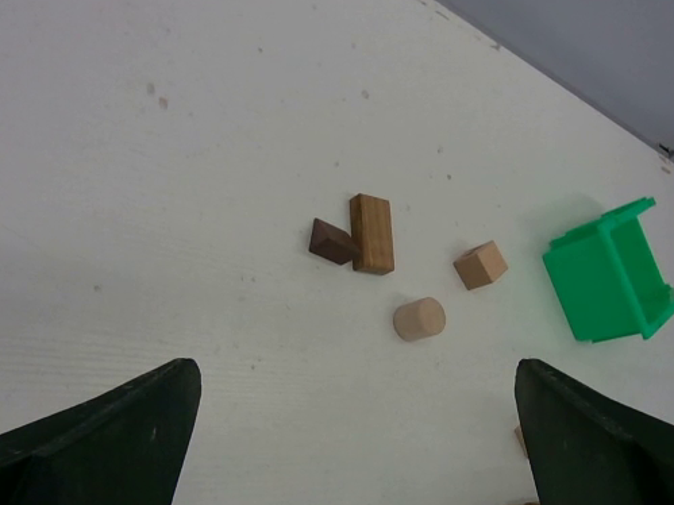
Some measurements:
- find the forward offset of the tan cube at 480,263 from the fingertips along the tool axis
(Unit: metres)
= 0.249
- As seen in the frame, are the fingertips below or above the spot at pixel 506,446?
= above
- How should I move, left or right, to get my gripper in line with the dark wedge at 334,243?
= left
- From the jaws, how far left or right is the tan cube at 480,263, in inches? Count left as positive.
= -3.7
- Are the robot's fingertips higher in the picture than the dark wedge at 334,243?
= no
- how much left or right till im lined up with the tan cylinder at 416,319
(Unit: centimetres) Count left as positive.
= -3.6
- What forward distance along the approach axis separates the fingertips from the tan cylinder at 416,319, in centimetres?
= 17.7
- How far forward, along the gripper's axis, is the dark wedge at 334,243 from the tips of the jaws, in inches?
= 8.0
